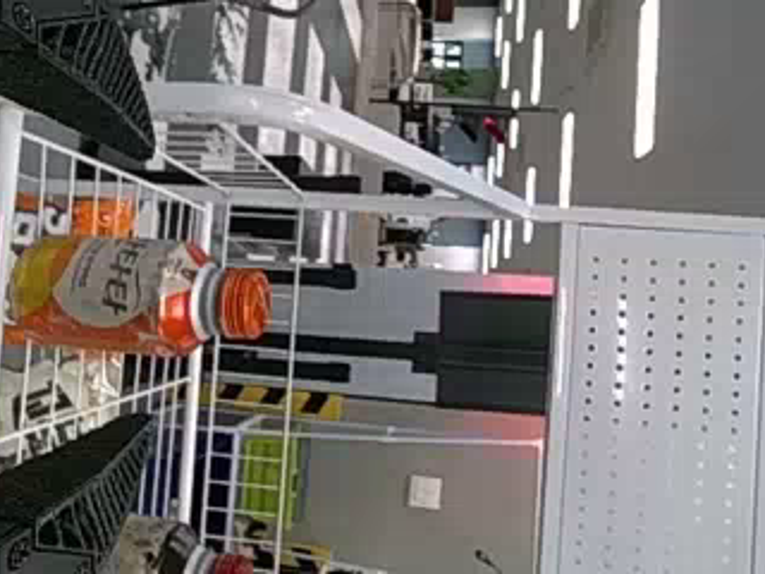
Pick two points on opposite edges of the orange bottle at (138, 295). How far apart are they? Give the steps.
Physical span ~ 6.0 cm
Edges: (136, 352), (141, 240)
Span in pixels = sqrt((141 - 136)**2 + (352 - 240)**2) = 112 px
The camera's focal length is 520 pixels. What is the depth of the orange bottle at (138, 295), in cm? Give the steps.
Distance = focal length * physical span / span in pixels = 520 * 6.0 / 112 = 27.9 cm
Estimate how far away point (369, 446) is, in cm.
214.9
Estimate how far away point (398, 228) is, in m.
9.56
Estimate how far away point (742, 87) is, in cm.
289.0
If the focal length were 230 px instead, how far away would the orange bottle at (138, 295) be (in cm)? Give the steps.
Distance = focal length * physical span / span in pixels = 230 * 6.0 / 112 = 12.3 cm
